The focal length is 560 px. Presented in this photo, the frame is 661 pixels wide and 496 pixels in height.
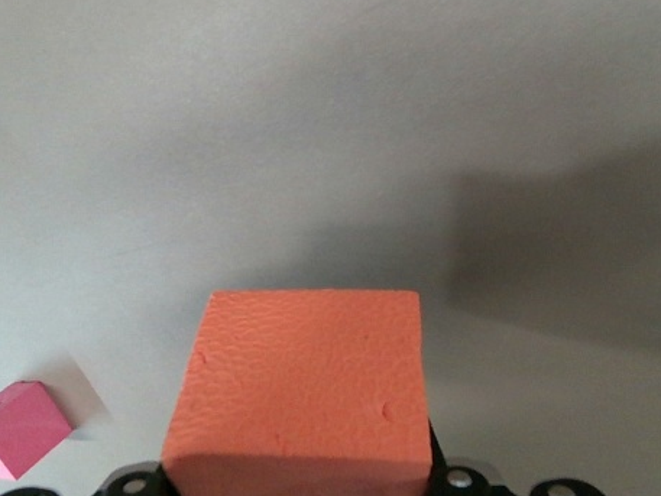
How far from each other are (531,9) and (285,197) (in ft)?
0.452

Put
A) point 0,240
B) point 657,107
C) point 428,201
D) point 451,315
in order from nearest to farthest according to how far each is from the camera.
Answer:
1. point 657,107
2. point 428,201
3. point 451,315
4. point 0,240

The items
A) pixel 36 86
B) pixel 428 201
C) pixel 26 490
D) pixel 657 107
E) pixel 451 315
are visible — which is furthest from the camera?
pixel 36 86

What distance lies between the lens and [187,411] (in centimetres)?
12.6

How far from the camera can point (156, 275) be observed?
1.160 ft

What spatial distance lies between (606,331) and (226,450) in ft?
0.541

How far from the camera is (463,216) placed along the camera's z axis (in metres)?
0.226

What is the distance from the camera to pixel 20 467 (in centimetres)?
50.9

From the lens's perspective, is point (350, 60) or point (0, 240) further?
point (0, 240)

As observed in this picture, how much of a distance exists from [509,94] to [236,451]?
0.487 ft

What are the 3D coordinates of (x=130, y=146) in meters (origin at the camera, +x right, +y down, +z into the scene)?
(-0.110, -0.056, 0.310)

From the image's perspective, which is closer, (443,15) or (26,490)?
(26,490)

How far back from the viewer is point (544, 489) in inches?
4.35

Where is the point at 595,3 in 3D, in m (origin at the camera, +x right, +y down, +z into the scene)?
(0.083, -0.076, 0.168)

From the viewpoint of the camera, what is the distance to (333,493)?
0.382 feet

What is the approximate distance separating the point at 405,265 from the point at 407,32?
101 mm

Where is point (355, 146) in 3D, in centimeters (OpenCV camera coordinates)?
(1.1, -4.3, 23.7)

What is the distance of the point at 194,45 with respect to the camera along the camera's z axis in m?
0.255

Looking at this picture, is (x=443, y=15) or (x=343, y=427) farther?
(x=443, y=15)

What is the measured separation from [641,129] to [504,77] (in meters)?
0.048

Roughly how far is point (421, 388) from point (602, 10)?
0.427 ft

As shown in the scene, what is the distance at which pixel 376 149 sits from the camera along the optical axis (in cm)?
23.2

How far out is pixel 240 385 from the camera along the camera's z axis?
0.131 m
